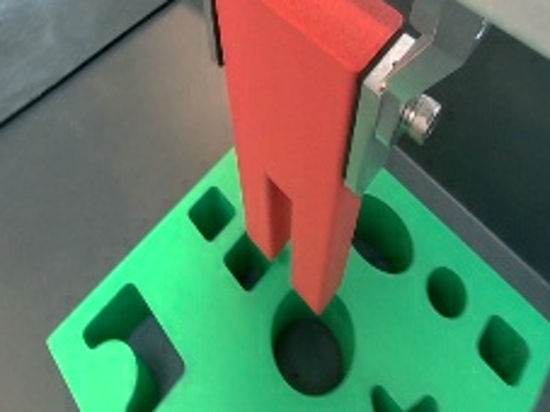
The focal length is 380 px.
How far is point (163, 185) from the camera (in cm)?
34.5
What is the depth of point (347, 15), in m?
0.111
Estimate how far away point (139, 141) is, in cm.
36.6
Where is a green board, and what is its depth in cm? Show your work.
Position in the image: (427, 338)
Edge pixels: (66, 321), (546, 321)
Size in the image = 546 - 66 = 480 px
Physical size ~ 30.8 cm
Depth = focal length * physical size / size in the image = 380 * 30.8 / 480 = 24.4 cm
